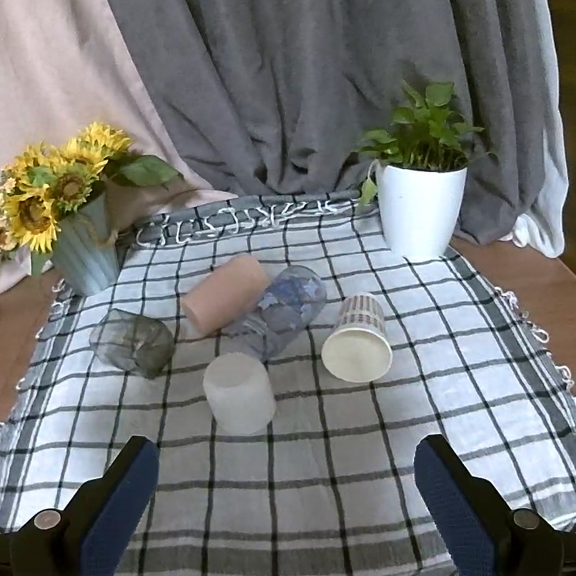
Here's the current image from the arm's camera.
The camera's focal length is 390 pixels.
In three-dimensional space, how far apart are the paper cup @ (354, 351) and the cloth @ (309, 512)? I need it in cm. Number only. 17.3
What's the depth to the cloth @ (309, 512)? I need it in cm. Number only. 31.8
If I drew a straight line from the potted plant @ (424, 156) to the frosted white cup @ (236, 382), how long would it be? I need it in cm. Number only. 41.8
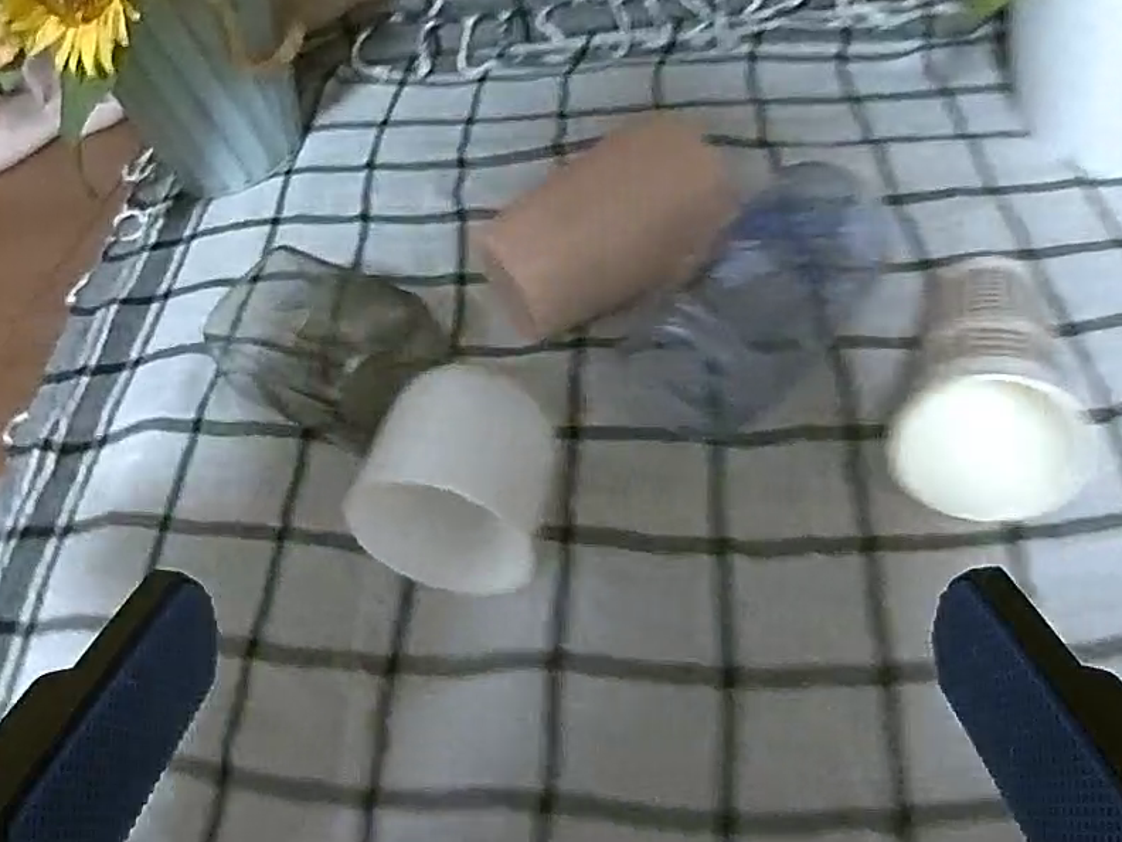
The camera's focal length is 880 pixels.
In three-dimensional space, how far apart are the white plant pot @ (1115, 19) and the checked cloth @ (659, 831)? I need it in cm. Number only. 42.8
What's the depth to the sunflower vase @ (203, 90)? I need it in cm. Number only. 47.8
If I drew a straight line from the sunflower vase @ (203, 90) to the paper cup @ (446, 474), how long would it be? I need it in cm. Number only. 32.6
